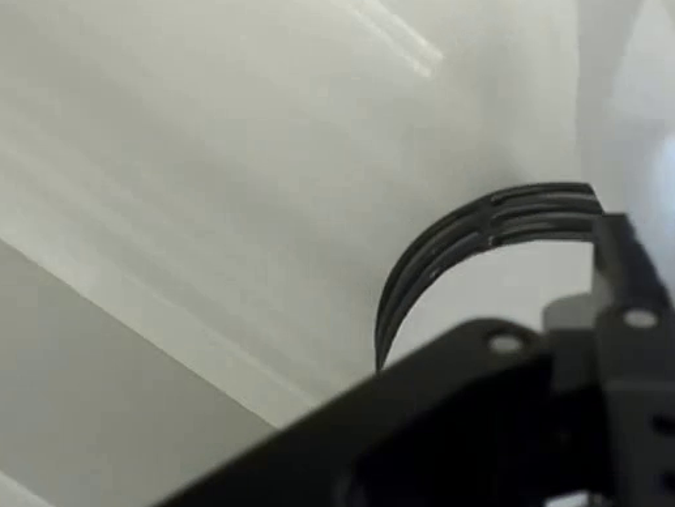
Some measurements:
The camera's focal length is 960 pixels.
[INFO] viewer distance to the point at <512, 4> (m): 0.36
[INFO] viewer distance to the point at <264, 241> (m): 0.43
[INFO] viewer distance to the point at <99, 280> (m): 0.46
[INFO] viewer distance to the point at <464, 246> (m): 0.40
